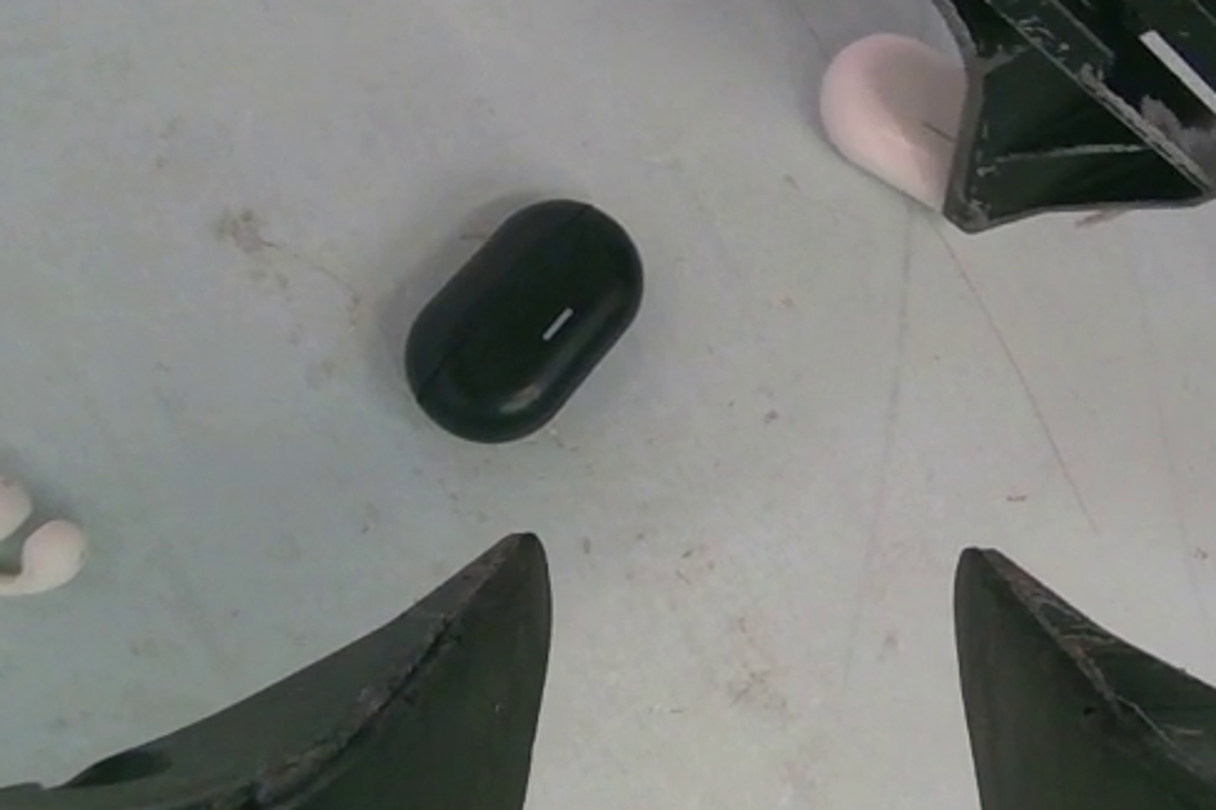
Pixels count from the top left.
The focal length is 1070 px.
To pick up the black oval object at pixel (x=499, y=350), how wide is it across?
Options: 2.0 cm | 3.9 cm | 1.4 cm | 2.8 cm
3.9 cm
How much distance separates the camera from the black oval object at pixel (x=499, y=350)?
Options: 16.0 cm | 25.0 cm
25.0 cm
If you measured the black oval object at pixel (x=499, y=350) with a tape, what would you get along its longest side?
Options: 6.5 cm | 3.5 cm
6.5 cm
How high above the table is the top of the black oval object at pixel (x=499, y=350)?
2.4 cm
